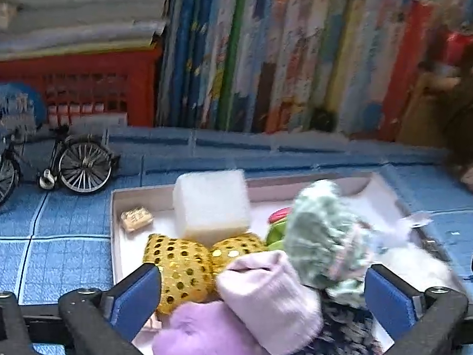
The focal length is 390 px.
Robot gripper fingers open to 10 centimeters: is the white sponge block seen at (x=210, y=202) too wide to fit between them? no
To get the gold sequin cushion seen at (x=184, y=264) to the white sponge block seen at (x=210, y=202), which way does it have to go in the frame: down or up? up
